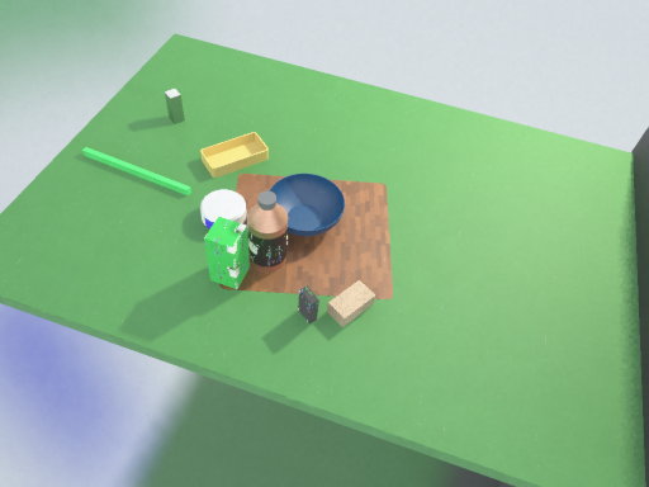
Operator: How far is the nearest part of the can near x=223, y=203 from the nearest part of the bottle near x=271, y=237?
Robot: 2.0 inches.
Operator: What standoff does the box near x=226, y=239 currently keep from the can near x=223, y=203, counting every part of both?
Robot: 2.3 inches.
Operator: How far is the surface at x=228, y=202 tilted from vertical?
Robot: 90°.
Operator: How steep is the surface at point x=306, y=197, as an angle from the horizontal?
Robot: 33°.
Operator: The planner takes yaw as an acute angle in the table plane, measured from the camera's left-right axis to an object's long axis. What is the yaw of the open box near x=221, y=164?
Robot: 32°.
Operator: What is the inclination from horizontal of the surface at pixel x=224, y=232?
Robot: 0°.
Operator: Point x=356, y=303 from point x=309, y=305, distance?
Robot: 3.4 inches.
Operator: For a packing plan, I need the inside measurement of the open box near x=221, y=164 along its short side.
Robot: 2.4 inches.
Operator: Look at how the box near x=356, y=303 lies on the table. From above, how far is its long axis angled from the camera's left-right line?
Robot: 42°.
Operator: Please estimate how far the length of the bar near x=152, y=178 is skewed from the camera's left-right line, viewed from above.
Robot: 23°.
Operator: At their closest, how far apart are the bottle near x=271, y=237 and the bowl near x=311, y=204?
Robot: 0.4 inches.
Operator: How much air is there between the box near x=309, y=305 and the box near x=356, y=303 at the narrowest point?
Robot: 0.9 inches.
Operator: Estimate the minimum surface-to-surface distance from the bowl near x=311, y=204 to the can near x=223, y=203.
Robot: 1.6 inches.
